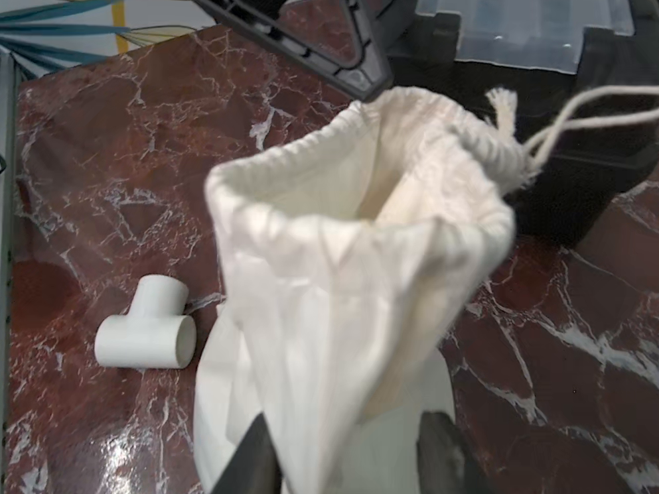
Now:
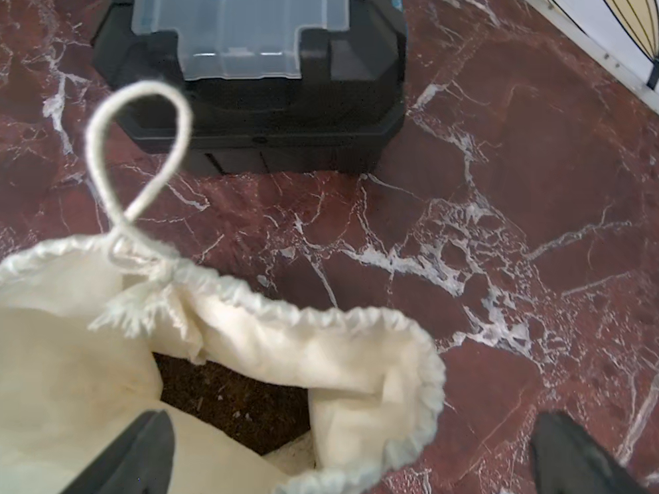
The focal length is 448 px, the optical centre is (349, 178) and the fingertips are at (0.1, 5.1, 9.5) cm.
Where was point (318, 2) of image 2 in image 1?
[600, 12]
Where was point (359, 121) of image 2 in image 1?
[613, 148]
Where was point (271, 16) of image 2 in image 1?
[551, 18]
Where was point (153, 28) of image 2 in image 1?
[437, 11]
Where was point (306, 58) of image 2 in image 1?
[589, 52]
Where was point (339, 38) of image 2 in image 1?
[623, 42]
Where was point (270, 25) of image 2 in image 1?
[550, 24]
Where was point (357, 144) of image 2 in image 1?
[592, 187]
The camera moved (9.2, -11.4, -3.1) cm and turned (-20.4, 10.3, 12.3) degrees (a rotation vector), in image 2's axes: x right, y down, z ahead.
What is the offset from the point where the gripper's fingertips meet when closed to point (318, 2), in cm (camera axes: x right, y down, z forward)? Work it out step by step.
In image 1: (600, 12)
Lens distortion: small
With the camera's turn undone = (600, 12) rotated by (20.4, -10.3, -12.3) degrees = (485, -236)
Parallax in y = -236 - 2 = -238 px
Pixels from centre = -236 - 178 = -414 px
Depth = (focal length * move down - pixels from centre * move ahead) / parallax = (448 * (-11.4) - (-414) * (-3.1)) / (-238) = (-5107.2 - 1283.4) / (-238) = -6390.6 / (-238) = 26.9 cm
Right of the camera: about -1.8 cm
Down from the camera: about -9.8 cm
From the fingertips = (right, down, depth) - fingertips = (-1.8, -9.8, 26.9) - (0.1, 5.1, 9.5) = (-1.9, -14.9, 17.4) cm
Between the fingers? no
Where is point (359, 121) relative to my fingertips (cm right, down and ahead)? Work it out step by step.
In image 1: (613, 148)
Lens distortion: small
With the camera's turn undone = (613, 148) rotated by (20.4, -10.3, -12.3) degrees = (506, -64)
Parallax in y = -64 - 121 = -185 px
Pixels from centre = -64 - 178 = -242 px
Depth = (focal length * move down - pixels from centre * move ahead) / parallax = (448 * (-11.4) - (-242) * (-3.1)) / (-185) = (-5107.2 - 750.2) / (-185) = -5857.4 / (-185) = 31.7 cm
Right of the camera: about 0.7 cm
Down from the camera: about -3.8 cm
From the fingertips = (right, down, depth) - fingertips = (0.7, -3.8, 31.7) - (0.1, 5.1, 9.5) = (0.6, -8.9, 22.2) cm
Between the fingers? no
